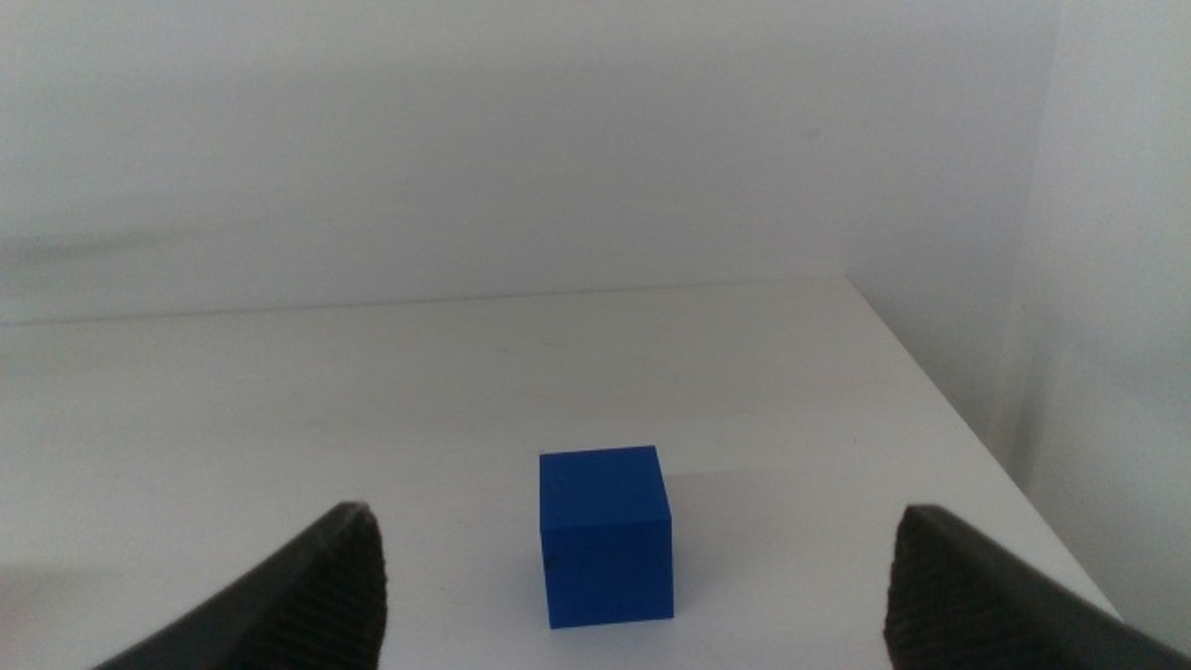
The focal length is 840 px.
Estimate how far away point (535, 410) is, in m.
0.498
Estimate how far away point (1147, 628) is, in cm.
49.8
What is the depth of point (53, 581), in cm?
37.7
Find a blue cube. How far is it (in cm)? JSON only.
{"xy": [605, 533], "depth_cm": 31.3}
